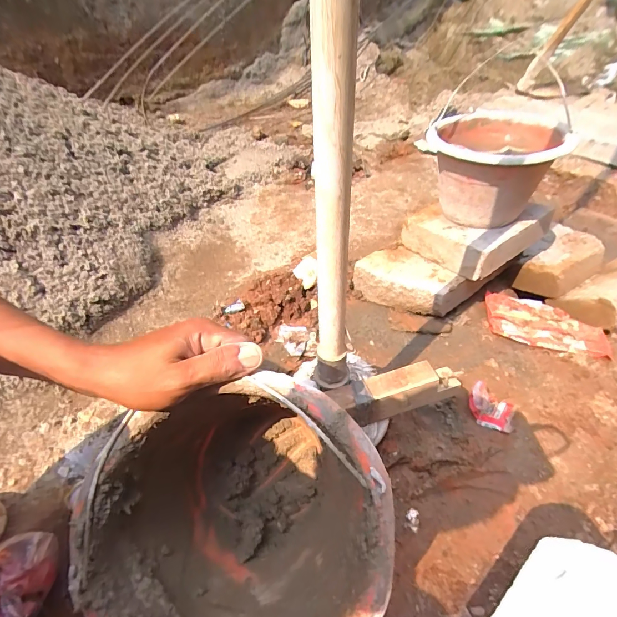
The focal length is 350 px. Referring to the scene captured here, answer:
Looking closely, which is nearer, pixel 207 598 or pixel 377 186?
pixel 207 598

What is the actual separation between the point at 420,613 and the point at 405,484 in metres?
0.15

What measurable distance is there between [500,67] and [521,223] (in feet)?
5.22

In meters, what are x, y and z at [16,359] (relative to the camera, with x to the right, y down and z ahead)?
(-0.213, 0.037, 0.258)

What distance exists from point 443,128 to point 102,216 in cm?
73.5

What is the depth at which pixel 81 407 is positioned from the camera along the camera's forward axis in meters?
0.61

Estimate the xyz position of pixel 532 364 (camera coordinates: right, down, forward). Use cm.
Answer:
(42.9, 10.7, 67.4)

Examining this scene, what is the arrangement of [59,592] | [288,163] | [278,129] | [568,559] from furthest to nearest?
[278,129]
[288,163]
[59,592]
[568,559]

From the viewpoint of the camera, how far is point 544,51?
1291mm

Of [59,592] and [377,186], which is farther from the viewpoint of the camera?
[377,186]

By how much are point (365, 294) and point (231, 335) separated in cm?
55.2

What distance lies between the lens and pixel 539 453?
546 mm

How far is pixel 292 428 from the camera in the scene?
440mm

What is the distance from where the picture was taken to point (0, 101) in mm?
762

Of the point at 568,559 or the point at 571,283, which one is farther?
the point at 571,283

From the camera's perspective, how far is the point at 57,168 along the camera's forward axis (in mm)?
752

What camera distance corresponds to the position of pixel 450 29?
1827 millimetres

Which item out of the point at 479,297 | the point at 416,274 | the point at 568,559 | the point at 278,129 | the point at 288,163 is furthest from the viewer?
the point at 278,129

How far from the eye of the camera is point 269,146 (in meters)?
1.30

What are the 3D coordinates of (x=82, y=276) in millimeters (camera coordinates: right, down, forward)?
(-440, -63, 689)

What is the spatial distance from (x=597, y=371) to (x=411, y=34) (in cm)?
198.3

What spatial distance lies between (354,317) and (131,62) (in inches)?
51.64

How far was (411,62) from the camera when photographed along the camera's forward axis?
176.9 centimetres
